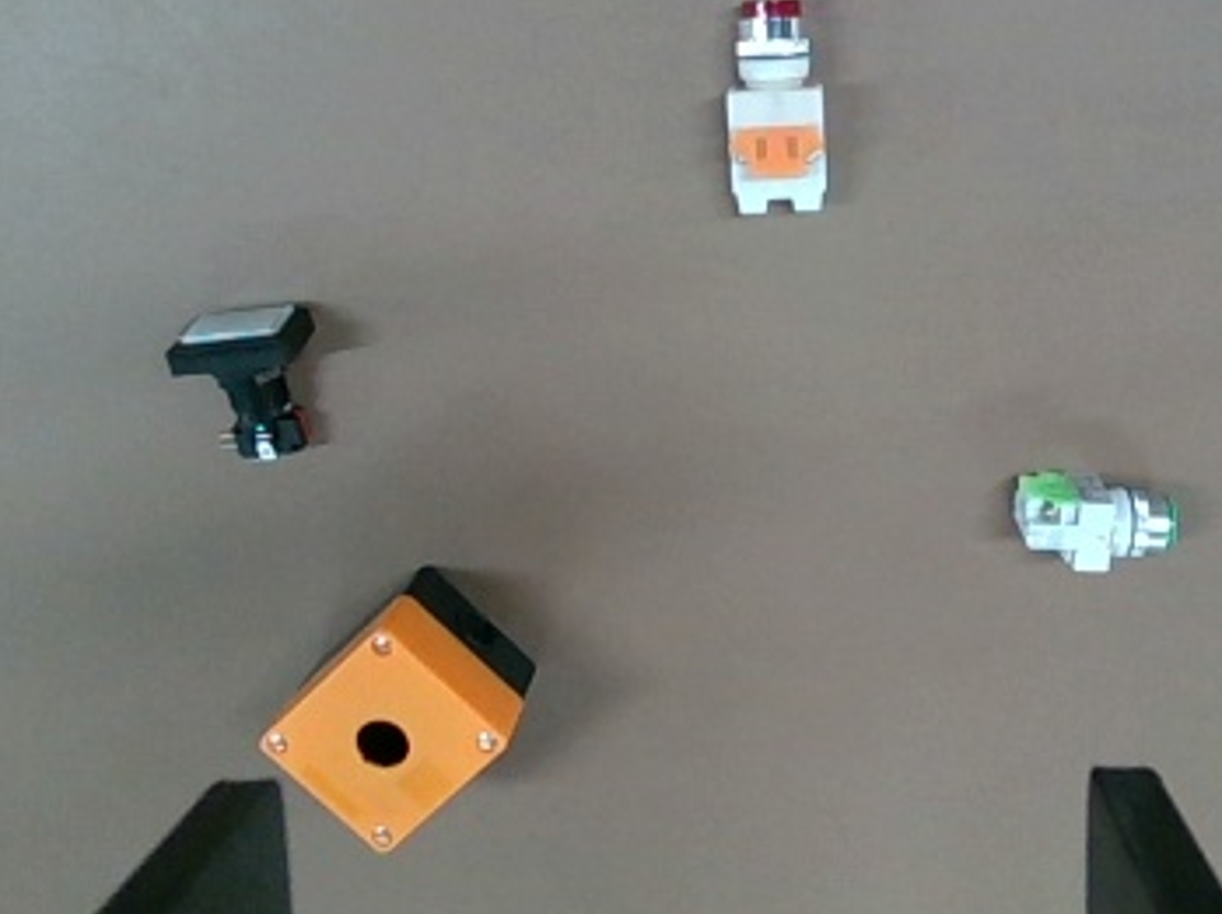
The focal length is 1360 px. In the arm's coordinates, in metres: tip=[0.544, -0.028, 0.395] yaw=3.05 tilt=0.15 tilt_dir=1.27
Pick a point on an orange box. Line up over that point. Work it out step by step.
Orange box: at (393, 730)
Going straight down, the gripper lands at: (788, 209)
Gap right in the picture ≈ -0.166 m
Gap up in the picture ≈ -0.208 m
Picture right, in the arm's axes = (cos(yaw), sin(yaw)) = (cos(3.05), sin(3.05)) = (-0.996, 0.091)
Picture up, in the arm's axes = (-sin(yaw), cos(yaw)) = (-0.091, -0.996)
Move = gap right × picture right + gap up × picture up = -0.166 × (-0.996, 0.091) + (-0.208) × (-0.091, -0.996) = (0.184, 0.192) m
Goal = tip + move = (0.544, -0.028) + (0.184, 0.192) = (0.728, 0.164) m
Distance to move = √(0.184² + 0.192²) = 0.266 m
Lined up to begin with (within 0.02 m)? 0.266 ≥ 0.02, so no
